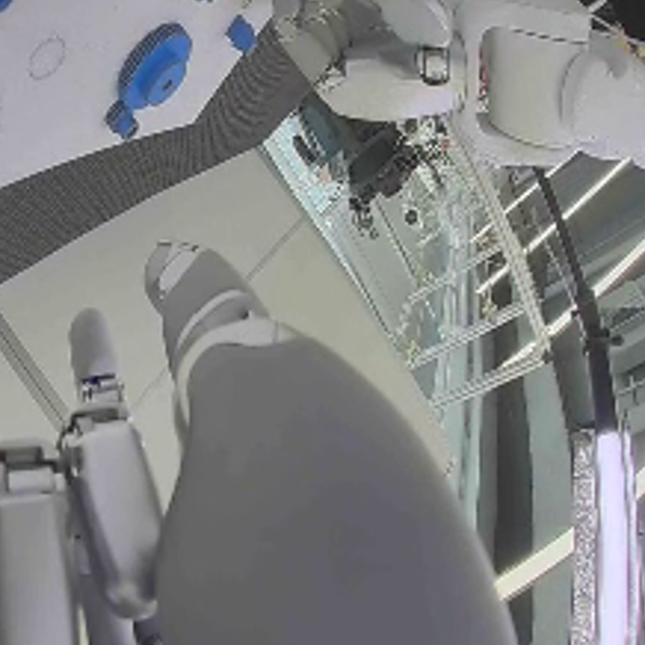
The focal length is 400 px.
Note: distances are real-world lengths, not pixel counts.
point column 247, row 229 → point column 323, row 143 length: 882 mm
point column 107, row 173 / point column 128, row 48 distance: 158 mm
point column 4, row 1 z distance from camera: 95 mm
